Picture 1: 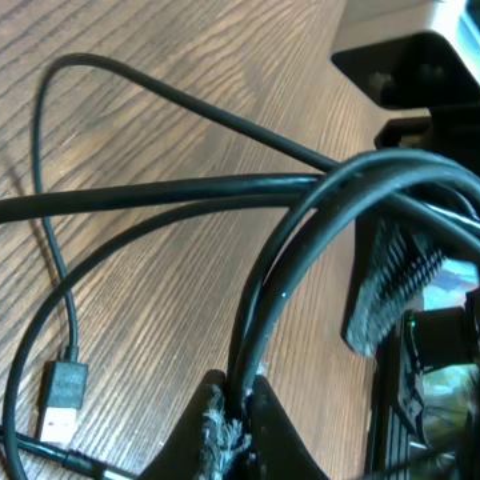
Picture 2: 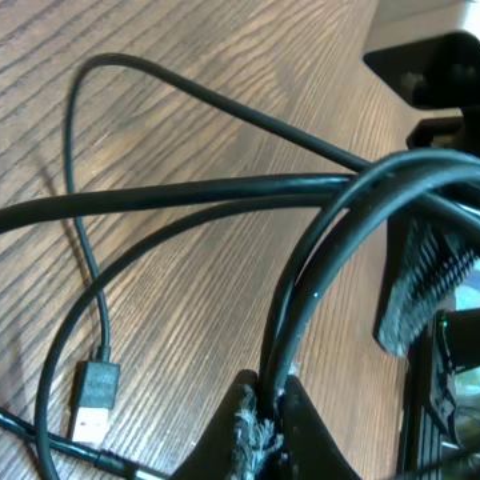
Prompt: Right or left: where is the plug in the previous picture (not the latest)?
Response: Left.

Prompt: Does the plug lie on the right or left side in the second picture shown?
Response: Left.

